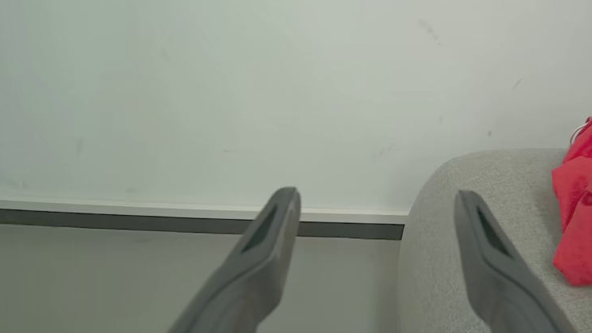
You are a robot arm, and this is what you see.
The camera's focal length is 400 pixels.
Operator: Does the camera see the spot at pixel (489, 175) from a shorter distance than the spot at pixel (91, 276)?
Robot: yes
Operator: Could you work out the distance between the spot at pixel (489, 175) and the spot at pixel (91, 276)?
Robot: 758 millimeters
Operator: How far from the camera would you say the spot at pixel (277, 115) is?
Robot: 735 millimeters or so.
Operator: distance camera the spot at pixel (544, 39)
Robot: Around 572 millimeters.
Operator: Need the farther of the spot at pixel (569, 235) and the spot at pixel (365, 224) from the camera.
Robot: The spot at pixel (365, 224) sits farther back.
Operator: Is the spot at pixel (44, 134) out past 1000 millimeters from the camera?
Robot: no
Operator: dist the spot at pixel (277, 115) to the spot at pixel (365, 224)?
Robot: Estimated: 289 millimeters.
